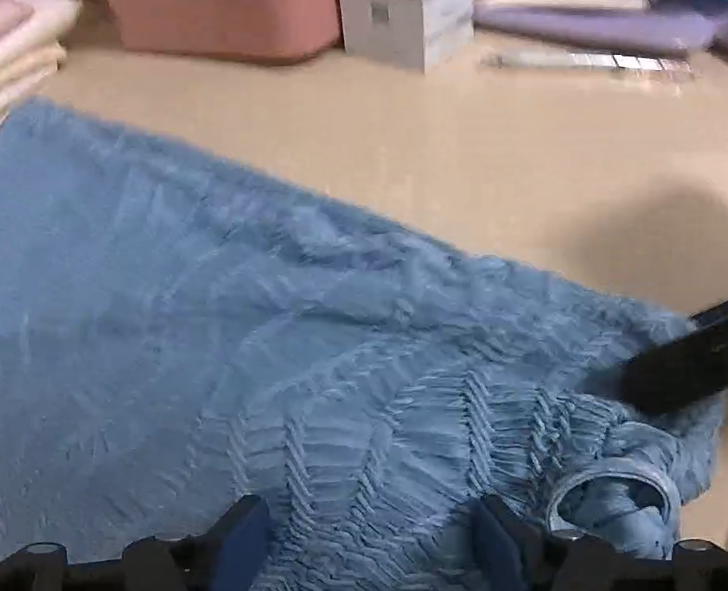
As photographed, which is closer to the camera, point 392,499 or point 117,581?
point 117,581

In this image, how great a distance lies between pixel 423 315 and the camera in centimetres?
18.2

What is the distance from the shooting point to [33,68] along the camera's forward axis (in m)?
0.365

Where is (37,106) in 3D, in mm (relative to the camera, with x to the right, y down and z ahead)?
(-206, -126, 324)

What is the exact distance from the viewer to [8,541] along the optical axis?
0.152m

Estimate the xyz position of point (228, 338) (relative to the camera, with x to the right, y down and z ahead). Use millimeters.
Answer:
(-45, 14, 195)

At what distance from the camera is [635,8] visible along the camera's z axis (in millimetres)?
321

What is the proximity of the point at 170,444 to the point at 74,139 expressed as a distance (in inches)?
8.19

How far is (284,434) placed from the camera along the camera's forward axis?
159mm

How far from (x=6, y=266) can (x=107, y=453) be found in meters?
0.125

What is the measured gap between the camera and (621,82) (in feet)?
0.993

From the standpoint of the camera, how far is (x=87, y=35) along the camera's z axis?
16.49 inches

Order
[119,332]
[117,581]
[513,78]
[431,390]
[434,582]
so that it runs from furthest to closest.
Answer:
[513,78], [119,332], [431,390], [434,582], [117,581]

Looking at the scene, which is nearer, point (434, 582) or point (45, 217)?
point (434, 582)

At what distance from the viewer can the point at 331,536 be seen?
0.140m

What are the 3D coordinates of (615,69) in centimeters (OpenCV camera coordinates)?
(14.6, -13.7, 31.1)

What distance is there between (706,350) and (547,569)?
0.081 meters

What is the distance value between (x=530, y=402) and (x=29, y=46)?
16.17 inches

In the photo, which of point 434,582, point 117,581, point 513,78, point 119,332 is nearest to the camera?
point 117,581

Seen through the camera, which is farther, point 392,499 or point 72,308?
point 72,308

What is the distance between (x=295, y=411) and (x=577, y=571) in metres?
0.100

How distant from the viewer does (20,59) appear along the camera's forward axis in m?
0.354

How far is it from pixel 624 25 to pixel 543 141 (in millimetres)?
130
